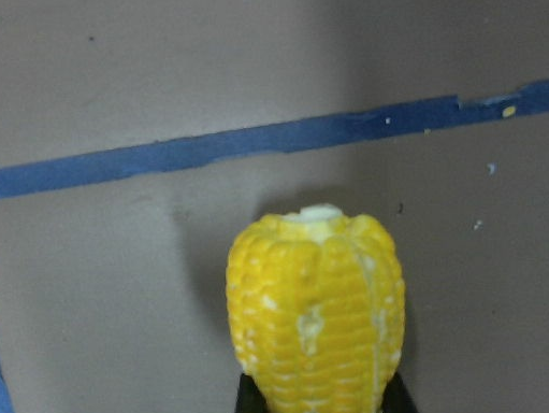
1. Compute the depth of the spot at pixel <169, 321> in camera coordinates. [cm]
Roughly 17.5 cm.
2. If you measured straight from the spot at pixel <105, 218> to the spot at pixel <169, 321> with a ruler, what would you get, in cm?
Somewhere around 4.2 cm.
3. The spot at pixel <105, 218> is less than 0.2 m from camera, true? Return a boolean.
True
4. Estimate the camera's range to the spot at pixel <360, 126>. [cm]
Close to 16.1 cm.
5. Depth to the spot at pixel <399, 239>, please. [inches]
The depth is 6.6 in.
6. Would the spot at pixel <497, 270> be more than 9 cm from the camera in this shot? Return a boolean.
True
